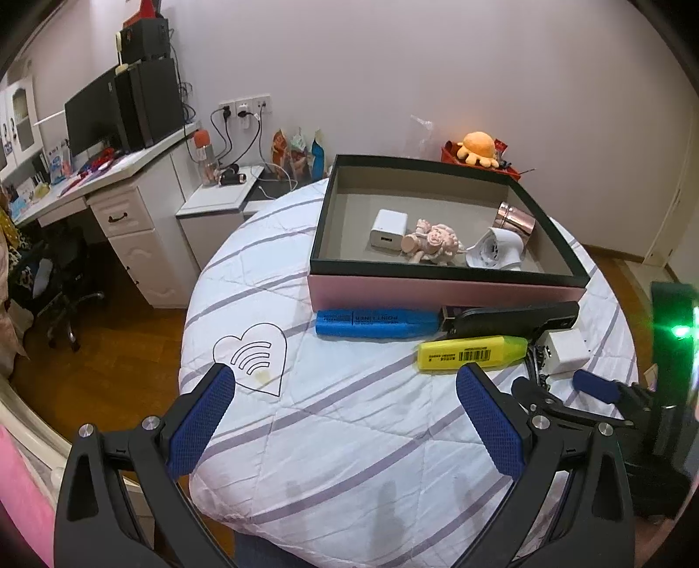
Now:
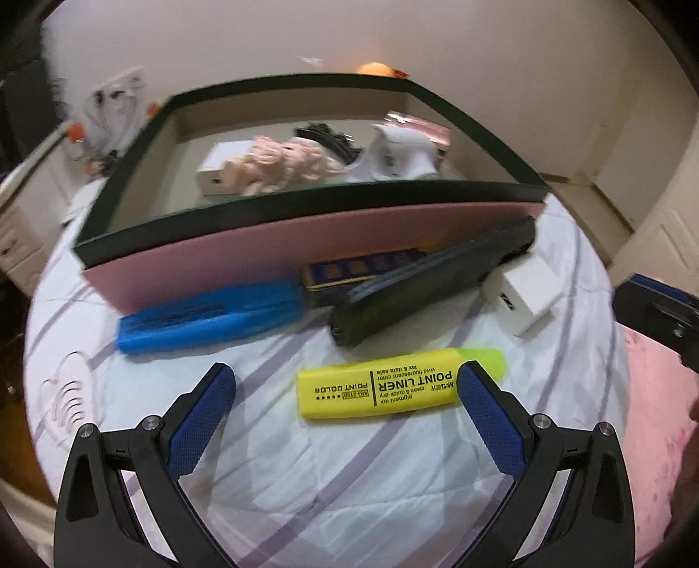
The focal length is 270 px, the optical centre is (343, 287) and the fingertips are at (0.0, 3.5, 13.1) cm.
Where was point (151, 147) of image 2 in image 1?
[331, 197]
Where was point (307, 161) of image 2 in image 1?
[451, 246]
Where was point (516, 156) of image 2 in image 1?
[574, 254]
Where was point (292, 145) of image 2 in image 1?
[440, 230]
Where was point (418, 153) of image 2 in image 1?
[512, 249]
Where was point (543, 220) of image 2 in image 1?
[589, 300]
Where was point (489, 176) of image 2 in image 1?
[554, 266]
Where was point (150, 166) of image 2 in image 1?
[333, 212]
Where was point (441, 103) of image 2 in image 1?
[531, 202]
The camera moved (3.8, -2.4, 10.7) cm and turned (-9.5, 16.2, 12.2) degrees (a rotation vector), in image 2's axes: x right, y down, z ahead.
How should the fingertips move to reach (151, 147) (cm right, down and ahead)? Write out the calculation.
In image 1: (331, 197)
Lens distortion: too large to triangulate
Depth ≈ 16.0 cm
Right of the camera ≈ -16.1 cm
Down from the camera ≈ -11.7 cm
From the fingertips = (right, down, depth) - fingertips = (-16.1, -11.7, 16.0) - (0.0, 3.5, 13.1) = (-16.1, -15.2, 2.9) cm
Would closing now pinch that exact spot? no
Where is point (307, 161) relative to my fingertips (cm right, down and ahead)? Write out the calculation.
In image 1: (451, 246)
Lens distortion: too large to triangulate
Depth ≈ 13.8 cm
Right of the camera ≈ -2.0 cm
Down from the camera ≈ -7.0 cm
From the fingertips = (right, down, depth) - fingertips = (-2.0, -7.0, 13.8) - (0.0, 3.5, 13.1) = (-2.0, -10.5, 0.7) cm
Would closing now pinch that exact spot? no
